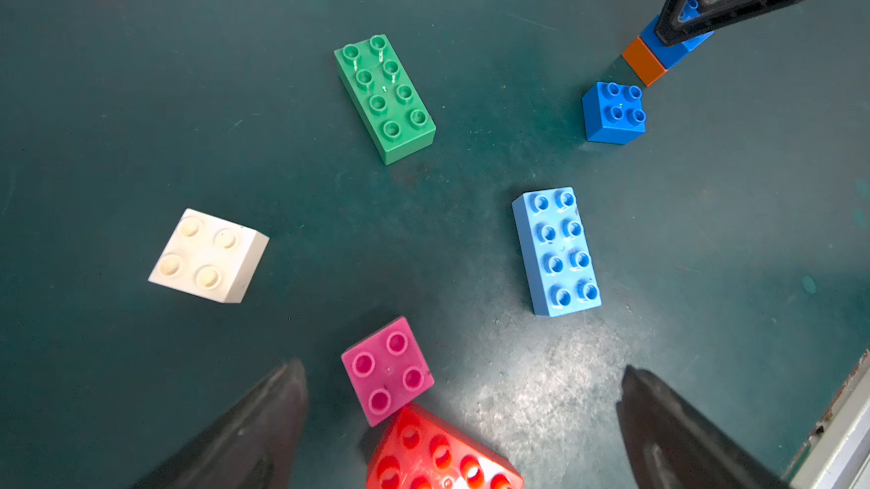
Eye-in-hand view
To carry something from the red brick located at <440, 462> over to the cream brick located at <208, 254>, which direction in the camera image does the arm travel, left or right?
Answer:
left
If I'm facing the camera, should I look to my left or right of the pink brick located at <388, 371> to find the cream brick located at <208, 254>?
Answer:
right
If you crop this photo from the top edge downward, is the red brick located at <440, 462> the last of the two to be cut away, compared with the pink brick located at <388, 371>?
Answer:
yes
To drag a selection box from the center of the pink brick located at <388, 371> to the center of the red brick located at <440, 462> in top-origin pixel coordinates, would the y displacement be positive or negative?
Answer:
positive
